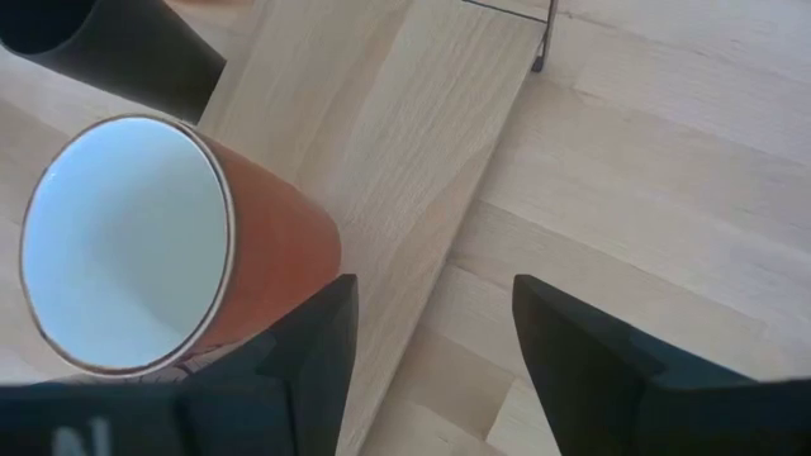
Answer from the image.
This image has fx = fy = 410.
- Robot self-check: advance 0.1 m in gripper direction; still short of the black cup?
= yes
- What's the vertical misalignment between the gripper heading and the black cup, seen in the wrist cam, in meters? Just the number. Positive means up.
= 0.073
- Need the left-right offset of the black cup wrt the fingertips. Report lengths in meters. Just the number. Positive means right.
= -0.180
